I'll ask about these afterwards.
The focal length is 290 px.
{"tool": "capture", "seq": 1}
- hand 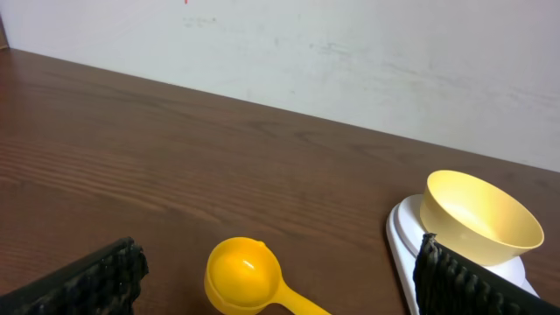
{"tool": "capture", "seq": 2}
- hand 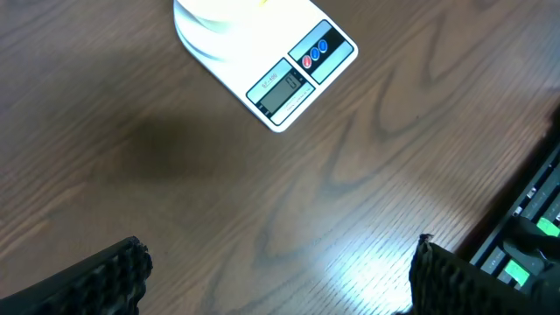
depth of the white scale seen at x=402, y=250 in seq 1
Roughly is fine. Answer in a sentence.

The estimated depth of the white scale seen at x=402, y=250 in seq 1 from the camera is 31cm.

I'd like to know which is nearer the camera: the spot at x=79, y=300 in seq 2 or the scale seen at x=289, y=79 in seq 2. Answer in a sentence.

Between the spot at x=79, y=300 in seq 2 and the scale seen at x=289, y=79 in seq 2, the one that comes first in depth is the spot at x=79, y=300 in seq 2.

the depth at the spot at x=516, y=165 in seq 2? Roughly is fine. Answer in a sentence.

The estimated depth of the spot at x=516, y=165 in seq 2 from the camera is 35cm.

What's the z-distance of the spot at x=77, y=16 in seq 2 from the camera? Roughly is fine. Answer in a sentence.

The camera is separated from the spot at x=77, y=16 in seq 2 by 37cm.

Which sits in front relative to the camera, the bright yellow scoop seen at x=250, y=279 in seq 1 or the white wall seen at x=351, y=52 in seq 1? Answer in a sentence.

Of the two, the bright yellow scoop seen at x=250, y=279 in seq 1 and the white wall seen at x=351, y=52 in seq 1, the one nearest the camera is the bright yellow scoop.

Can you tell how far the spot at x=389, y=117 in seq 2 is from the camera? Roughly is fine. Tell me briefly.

The spot at x=389, y=117 in seq 2 sits 36cm from the camera.

